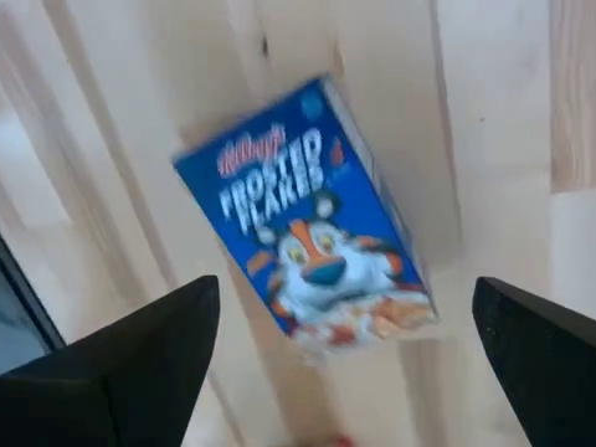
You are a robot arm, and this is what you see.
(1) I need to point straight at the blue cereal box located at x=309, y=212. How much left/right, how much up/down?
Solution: left: 0.4 in, up: 0.2 in
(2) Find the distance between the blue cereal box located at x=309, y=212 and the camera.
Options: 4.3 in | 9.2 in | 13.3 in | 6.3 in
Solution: 6.3 in
